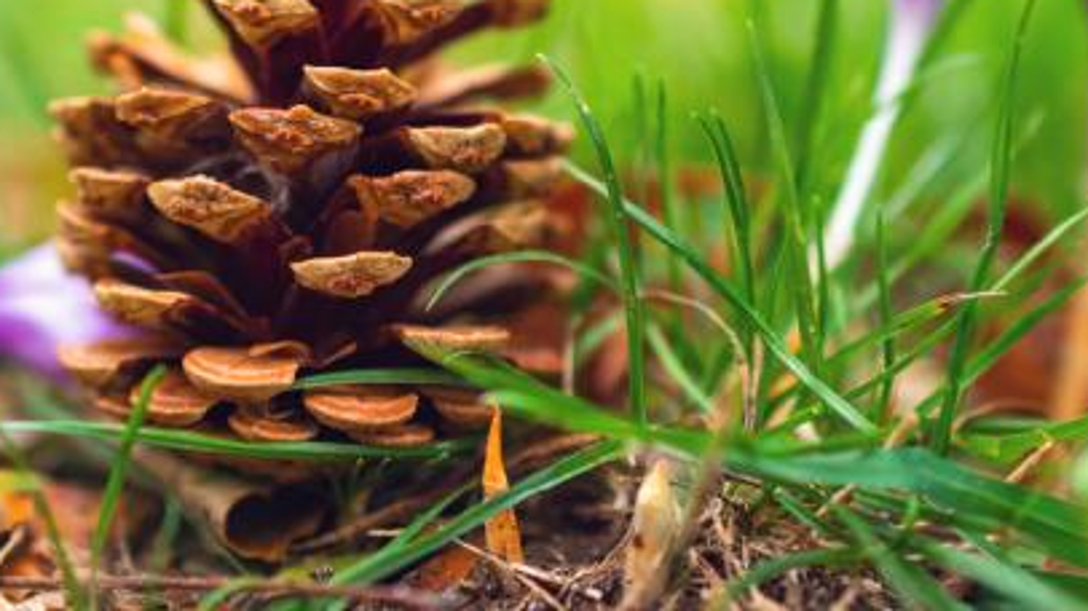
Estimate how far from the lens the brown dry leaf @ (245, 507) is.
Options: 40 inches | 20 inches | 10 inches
10 inches
